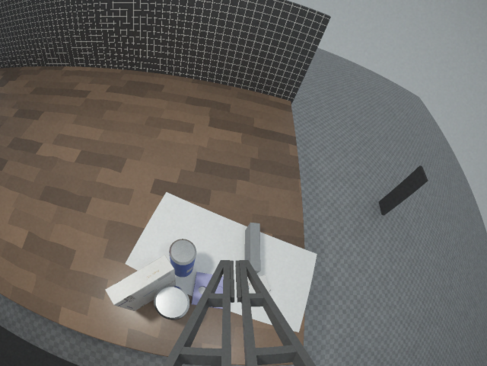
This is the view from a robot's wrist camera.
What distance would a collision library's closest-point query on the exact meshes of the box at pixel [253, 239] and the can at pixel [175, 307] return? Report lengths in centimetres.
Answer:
Around 15.5 centimetres
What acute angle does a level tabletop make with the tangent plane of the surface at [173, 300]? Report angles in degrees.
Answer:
Around 0°
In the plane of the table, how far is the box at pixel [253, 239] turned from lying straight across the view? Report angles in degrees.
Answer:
Around 90°
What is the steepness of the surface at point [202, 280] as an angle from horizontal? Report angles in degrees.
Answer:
Around 0°
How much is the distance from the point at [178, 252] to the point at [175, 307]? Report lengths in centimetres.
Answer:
Around 10.6 centimetres
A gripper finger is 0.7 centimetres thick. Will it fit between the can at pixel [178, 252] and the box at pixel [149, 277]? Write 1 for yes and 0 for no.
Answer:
1
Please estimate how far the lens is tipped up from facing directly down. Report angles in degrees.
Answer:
Around 37°
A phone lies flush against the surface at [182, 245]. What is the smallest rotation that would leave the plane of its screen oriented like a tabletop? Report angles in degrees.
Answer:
Around 0°
